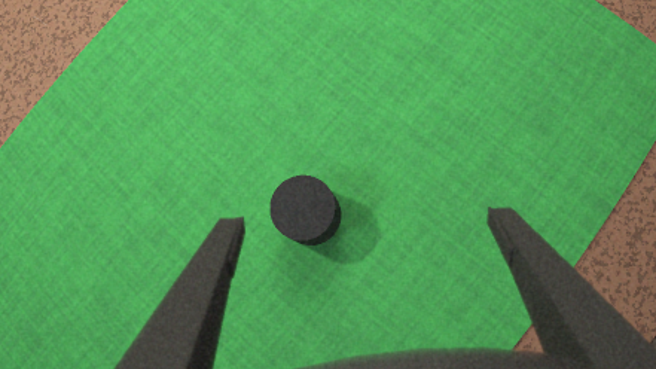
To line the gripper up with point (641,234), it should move 184 mm to the right and 103 mm down.
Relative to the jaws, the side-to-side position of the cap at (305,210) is 24 mm to the left.
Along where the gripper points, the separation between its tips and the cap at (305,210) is 161 mm.
